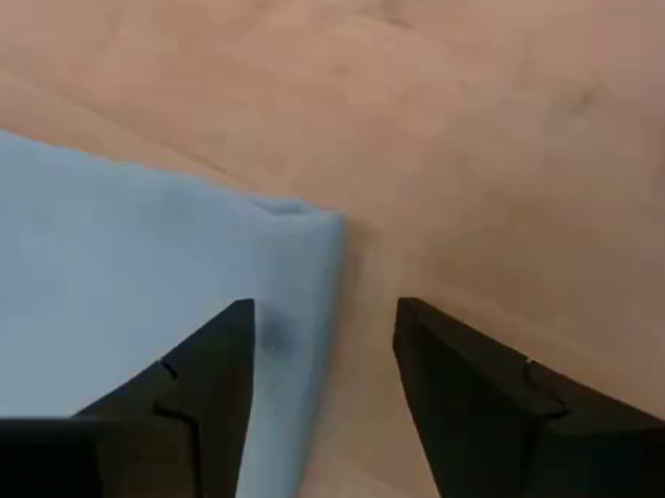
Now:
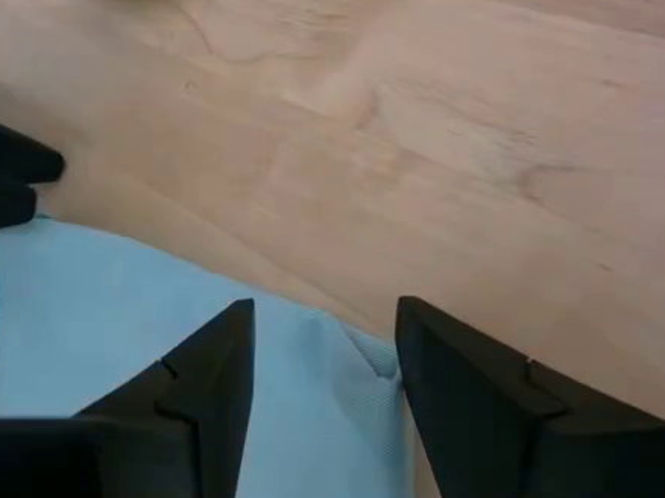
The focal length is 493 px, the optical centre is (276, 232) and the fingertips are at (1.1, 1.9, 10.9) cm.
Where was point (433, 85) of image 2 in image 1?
out of view
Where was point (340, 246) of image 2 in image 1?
[202, 102]
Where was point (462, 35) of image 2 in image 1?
out of view
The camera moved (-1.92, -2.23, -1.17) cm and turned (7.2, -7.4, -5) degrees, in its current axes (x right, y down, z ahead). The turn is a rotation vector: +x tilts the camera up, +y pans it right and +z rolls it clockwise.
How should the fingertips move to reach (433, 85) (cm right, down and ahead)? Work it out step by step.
Match in image 1: out of view, so can't triangulate
Depth by eye ≈ 14.2 cm
Right of the camera = (x − centre x) × depth ÷ focal length = (433 − 276) × 14.2 ÷ 493 = 4.5 cm
Down from the camera = (y − centre y) × depth ÷ focal length = (85 − 232) × 14.2 ÷ 493 = -4.2 cm
Offset = (right, down, depth) − fingertips = (4.5, -4.2, 14.2) − (1.1, 1.9, 10.9) = (3.4, -6.1, 3.3) cm
Between the fingers? no
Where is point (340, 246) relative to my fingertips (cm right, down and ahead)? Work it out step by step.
Match in image 1: (202, 102)
Lens distortion: small
Without the rotation = (202, 102) rotated by (-7.2, 7.4, 5) degrees = (276, 164)
Parallax in y = 164 − 246 = -82 px
Pixels from centre = 164 − 232 = -68 px
Depth = (focal length × move down − pixels from centre × move ahead) ÷ parallax = (493 × (-2.23) − (-68) × (-1.17)) ÷ (-82) = (-1099.39 − 79.56) ÷ (-82) = -1178.95 ÷ (-82) = 14.4 cm
Right of the camera = (x − centre x) × depth ÷ focal length = (340 − 276) × 14.4 ÷ 493 = 1.9 cm
Down from the camera = (y − centre y) × depth ÷ focal length = (246 − 232) × 14.4 ÷ 493 = 0.4 cm
Offset = (right, down, depth) − fingertips = (1.9, 0.4, 14.4) − (1.1, 1.9, 10.9) = (0.8, -1.5, 3.5) cm
Between the fingers? no
